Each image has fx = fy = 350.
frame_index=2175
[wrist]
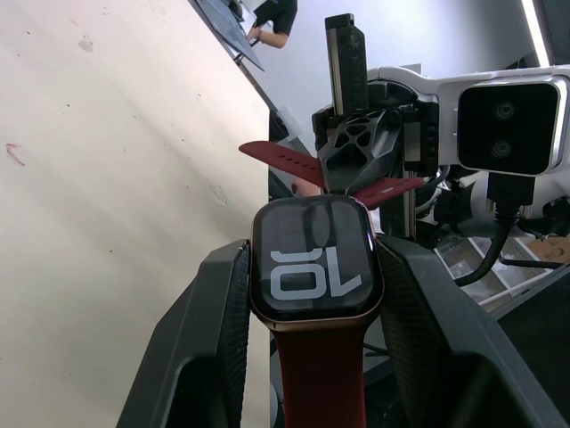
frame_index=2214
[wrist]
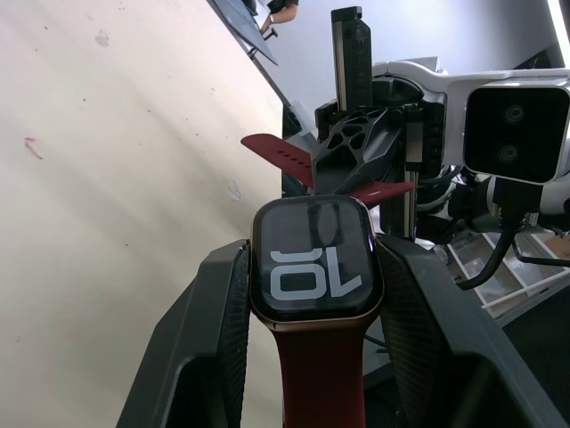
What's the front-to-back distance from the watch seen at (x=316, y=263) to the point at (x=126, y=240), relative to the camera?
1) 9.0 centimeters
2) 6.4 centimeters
1
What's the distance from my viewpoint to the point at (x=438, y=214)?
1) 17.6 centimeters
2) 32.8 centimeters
2
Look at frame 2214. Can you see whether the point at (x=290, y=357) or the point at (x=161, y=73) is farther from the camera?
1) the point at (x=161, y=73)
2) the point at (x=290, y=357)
1
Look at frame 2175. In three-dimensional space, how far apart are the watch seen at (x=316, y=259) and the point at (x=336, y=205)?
1.9 centimeters
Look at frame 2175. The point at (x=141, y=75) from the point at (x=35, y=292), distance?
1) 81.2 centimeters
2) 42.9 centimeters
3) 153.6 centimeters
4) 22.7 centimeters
4
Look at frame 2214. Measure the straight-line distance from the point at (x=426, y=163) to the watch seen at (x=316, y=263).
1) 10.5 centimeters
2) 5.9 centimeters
1
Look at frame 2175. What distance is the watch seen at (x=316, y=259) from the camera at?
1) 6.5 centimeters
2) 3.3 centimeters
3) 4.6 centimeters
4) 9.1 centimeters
4
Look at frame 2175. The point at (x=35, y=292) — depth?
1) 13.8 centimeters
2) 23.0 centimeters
1
